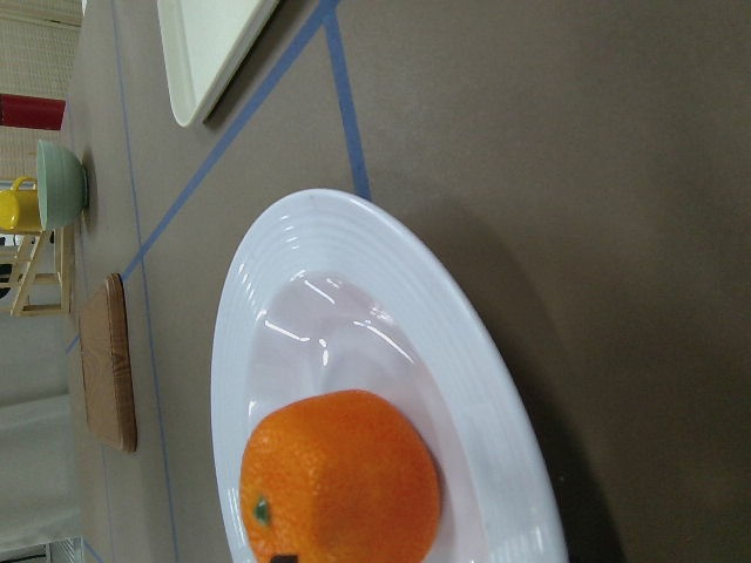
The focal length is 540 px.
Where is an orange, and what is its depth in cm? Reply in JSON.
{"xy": [340, 487], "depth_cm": 16.1}
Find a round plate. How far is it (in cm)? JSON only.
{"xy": [337, 302], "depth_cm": 21.5}
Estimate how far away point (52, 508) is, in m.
1.495
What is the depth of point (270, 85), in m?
0.294
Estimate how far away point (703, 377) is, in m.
0.123
